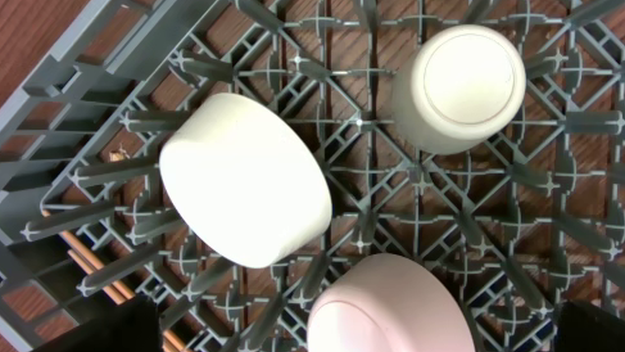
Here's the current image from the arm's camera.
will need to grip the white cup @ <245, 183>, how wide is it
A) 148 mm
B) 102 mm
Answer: B) 102 mm
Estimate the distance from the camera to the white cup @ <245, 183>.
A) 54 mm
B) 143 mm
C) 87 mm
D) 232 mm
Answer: D) 232 mm
